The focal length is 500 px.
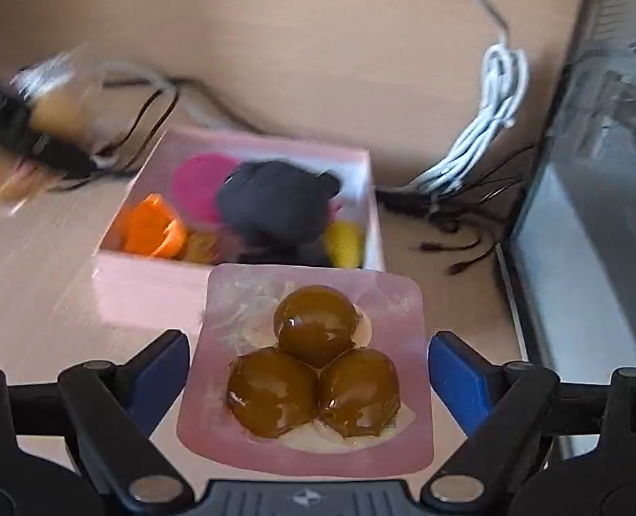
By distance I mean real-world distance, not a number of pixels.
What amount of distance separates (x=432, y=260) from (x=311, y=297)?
0.36m

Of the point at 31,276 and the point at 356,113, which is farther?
the point at 356,113

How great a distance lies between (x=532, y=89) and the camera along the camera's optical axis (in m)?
0.44

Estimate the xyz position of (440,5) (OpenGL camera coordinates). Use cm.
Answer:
(10.9, 22.1, -40.4)

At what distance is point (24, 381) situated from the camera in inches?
11.66

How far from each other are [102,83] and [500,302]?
1.436 feet

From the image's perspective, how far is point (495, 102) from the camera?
408mm

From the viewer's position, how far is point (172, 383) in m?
0.11

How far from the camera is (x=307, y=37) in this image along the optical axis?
1.431 ft

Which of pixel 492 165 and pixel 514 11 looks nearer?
pixel 514 11

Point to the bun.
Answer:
(53,113)

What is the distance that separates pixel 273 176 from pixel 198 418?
27.4cm

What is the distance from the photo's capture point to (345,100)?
47.1 cm

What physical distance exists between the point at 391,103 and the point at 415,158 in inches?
2.48

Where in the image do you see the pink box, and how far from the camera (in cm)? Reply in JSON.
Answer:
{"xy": [157, 280], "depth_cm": 31.3}

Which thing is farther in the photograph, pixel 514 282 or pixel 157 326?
pixel 514 282

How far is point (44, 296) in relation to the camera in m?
0.36

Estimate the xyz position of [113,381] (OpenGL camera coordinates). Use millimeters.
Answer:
(-40, -25, -95)

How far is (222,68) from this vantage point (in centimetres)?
46.0

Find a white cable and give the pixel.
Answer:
[494, 98]
